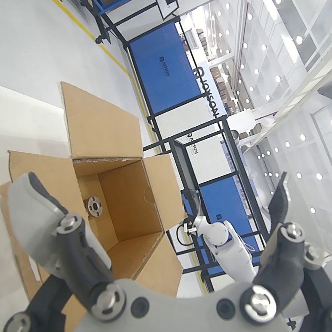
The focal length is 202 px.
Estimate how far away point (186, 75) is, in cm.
331.7
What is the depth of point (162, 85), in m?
3.376
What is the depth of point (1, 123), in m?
0.373
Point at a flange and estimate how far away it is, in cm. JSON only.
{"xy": [96, 205], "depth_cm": 53.4}
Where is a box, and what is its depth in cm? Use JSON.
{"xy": [111, 192], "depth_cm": 61.2}
